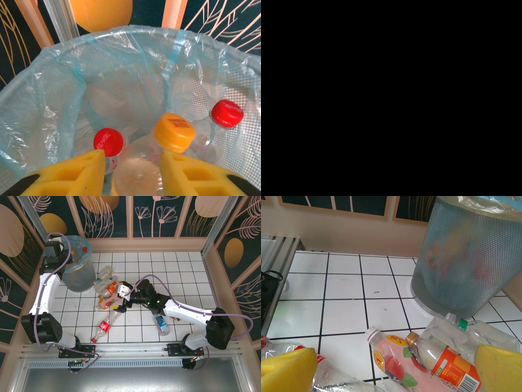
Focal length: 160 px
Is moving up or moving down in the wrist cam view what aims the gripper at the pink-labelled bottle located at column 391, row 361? It's down.
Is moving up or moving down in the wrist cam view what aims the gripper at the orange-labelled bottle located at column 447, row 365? It's down.
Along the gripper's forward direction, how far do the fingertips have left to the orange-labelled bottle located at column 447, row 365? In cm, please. The orange-labelled bottle located at column 447, row 365 is 12.9 centimeters ahead.
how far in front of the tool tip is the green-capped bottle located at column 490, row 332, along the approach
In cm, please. 21.9 centimeters from the fingertips.
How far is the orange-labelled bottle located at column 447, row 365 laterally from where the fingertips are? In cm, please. Probably 9.5 centimeters to the right.
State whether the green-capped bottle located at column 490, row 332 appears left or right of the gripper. Hmm, right.
